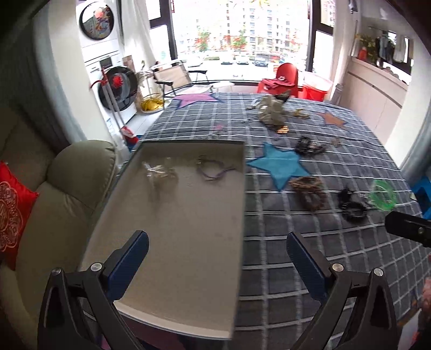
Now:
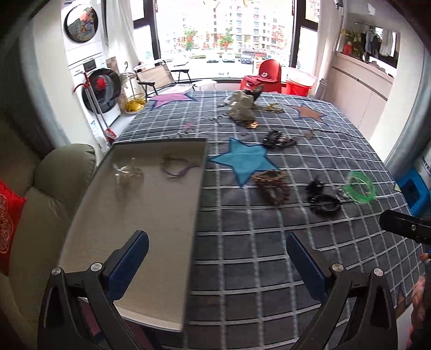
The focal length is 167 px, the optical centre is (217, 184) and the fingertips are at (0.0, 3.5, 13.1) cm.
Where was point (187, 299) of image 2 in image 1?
[236, 305]
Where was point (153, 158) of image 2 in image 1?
[187, 159]
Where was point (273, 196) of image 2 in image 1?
[309, 202]
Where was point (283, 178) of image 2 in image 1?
[318, 185]
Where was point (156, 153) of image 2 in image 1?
[189, 154]
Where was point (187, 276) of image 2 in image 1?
[238, 281]
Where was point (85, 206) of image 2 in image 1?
[111, 206]
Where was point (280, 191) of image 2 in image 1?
[316, 198]
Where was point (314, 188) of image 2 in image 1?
[345, 195]
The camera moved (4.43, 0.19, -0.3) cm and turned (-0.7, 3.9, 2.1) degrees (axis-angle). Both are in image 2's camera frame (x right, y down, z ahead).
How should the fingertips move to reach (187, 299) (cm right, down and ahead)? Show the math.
Same point in image 1: (236, 305)
Lens distortion: too large to triangulate
Depth by eye ≈ 13.9 cm
Right of the camera ≈ -3.1 cm
Down from the camera ≈ 11.8 cm
From the fingertips = (right, down, depth) − fingertips = (-3.1, 11.8, 13.9) − (0.0, 3.5, 13.1) = (-3.1, 8.3, 0.8) cm
Between the fingers? no
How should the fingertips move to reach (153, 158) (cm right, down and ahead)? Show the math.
Same point in image 1: (187, 159)
Lens distortion: too large to triangulate
Depth by eye ≈ 30.4 cm
Right of the camera ≈ -12.4 cm
Down from the camera ≈ -5.0 cm
From the fingertips = (right, down, depth) − fingertips = (-12.4, -5.0, 30.4) − (0.0, 3.5, 13.1) = (-12.4, -8.5, 17.3) cm
Between the fingers? no
